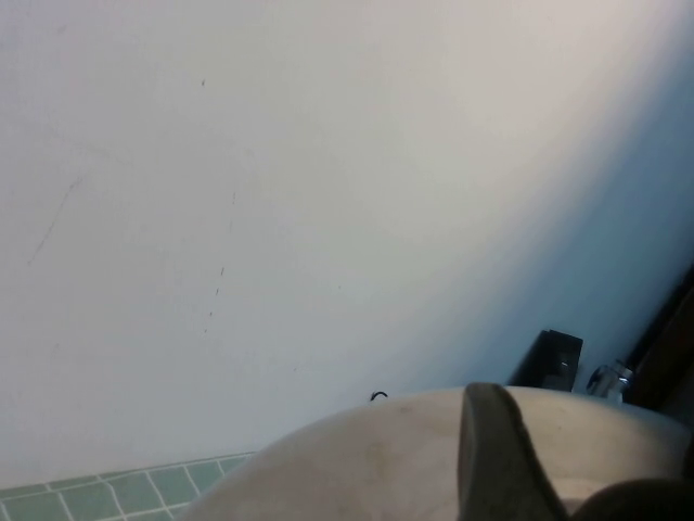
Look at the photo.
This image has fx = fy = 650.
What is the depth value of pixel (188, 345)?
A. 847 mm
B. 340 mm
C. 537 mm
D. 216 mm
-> C
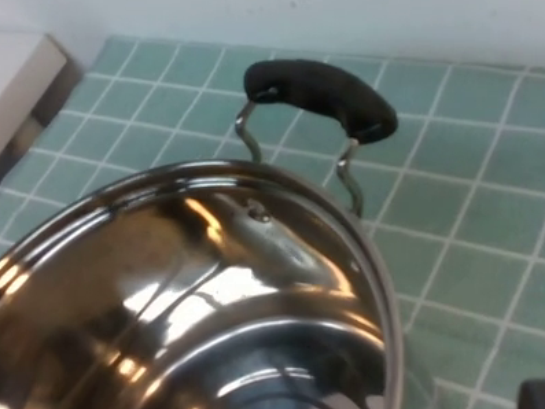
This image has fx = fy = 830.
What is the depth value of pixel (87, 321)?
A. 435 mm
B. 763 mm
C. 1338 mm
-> A
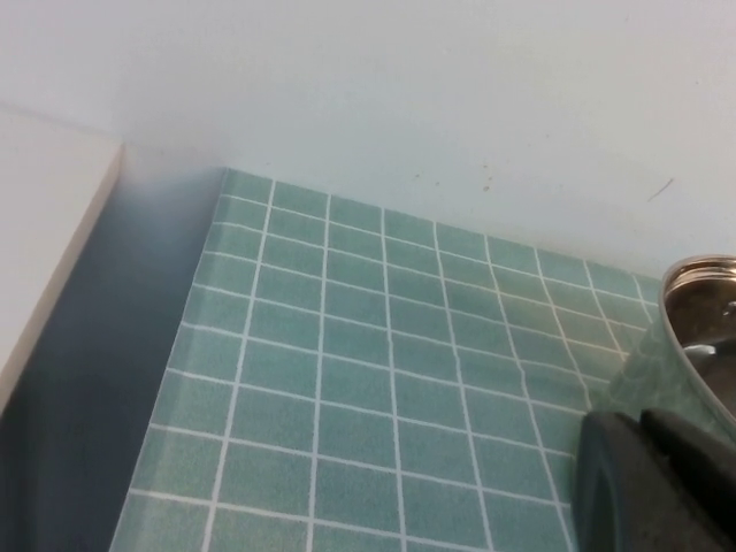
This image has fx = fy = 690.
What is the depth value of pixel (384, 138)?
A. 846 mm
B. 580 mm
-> B
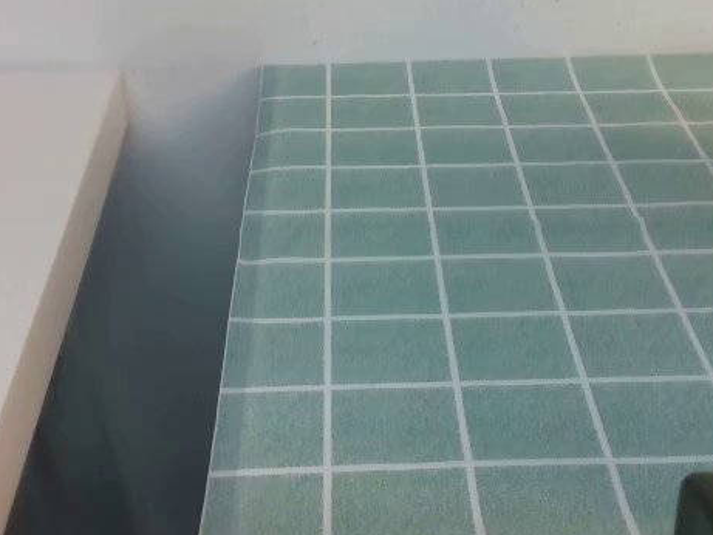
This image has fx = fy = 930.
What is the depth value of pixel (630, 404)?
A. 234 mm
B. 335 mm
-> B
